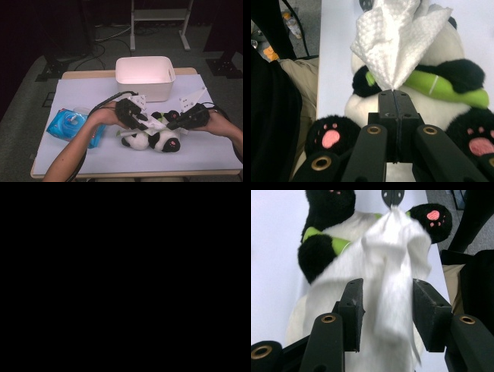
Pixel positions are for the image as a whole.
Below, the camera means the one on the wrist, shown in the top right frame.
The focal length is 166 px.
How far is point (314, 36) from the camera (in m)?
1.263
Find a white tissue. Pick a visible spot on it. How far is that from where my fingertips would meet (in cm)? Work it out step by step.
Where the fingertips would meet: pixel (388, 100), depth ≈ 11.2 cm
White tissue: pixel (400, 42), depth ≈ 9.9 cm
Forward = object depth - fingertip depth = 9.9 - 11.2 = -1.3 cm
Right of the fingertips ≈ 0.6 cm
Down from the fingertips ≈ -3.6 cm
Distance = √(forward² + right² + down²) = √((-1.3)² + 0.6² + (-3.6)²) = 3.9 cm
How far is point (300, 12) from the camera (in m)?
1.402
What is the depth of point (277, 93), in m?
0.335
